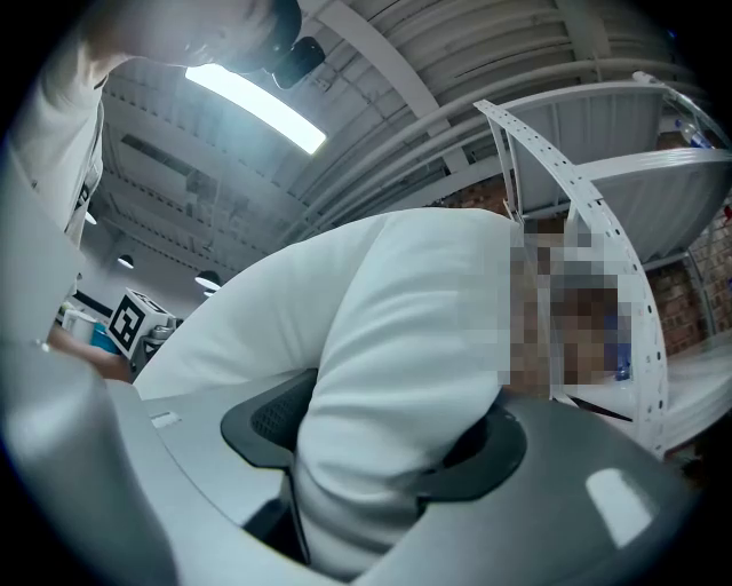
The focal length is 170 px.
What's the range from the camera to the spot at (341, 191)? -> 80.0 inches
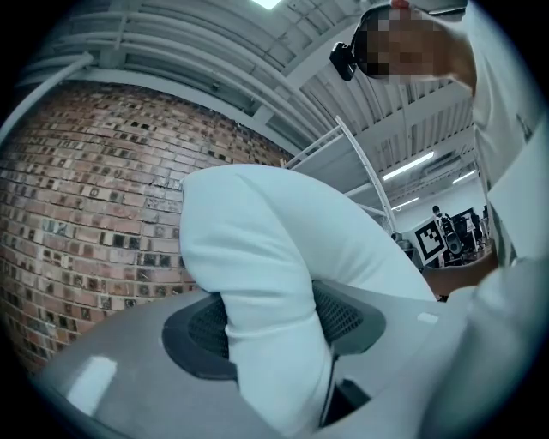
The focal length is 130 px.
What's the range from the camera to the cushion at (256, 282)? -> 3.1 inches
